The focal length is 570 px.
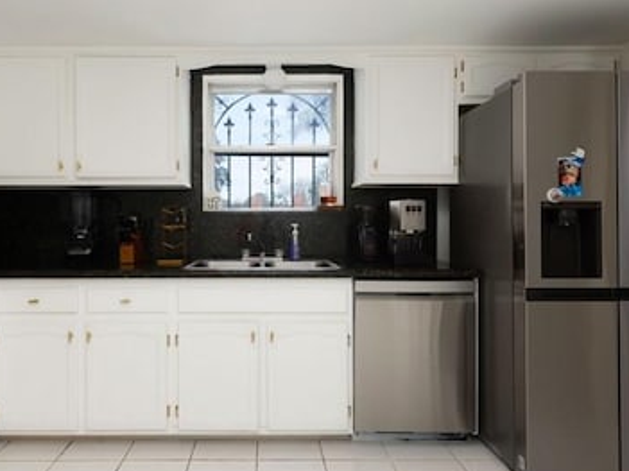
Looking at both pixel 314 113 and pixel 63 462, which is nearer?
pixel 63 462

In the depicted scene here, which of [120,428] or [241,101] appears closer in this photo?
[120,428]

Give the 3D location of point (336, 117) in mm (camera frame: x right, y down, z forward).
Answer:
(123, -733, 3558)

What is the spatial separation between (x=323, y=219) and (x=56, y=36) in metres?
1.85

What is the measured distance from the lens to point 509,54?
3.33 metres

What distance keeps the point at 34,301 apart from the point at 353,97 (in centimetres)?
215

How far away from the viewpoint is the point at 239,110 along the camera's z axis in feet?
11.8

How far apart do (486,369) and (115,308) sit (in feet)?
6.28

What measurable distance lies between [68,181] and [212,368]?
1306mm

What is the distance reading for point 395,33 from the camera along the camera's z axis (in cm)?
305

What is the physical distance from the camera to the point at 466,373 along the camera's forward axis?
3.04 meters

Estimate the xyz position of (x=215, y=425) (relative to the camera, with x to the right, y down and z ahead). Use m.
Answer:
(-0.52, 0.98, 2.96)

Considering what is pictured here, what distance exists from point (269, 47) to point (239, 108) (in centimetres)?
50

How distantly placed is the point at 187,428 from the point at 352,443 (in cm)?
87

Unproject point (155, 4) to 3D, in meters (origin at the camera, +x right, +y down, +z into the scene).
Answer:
(-0.74, -1.07, 2.58)

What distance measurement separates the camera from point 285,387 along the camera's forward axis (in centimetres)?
300

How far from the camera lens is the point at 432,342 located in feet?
9.90

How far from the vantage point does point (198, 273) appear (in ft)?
9.57

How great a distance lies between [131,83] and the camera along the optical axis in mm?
3131

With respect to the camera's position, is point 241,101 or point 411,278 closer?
point 411,278

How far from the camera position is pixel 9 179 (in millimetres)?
3067
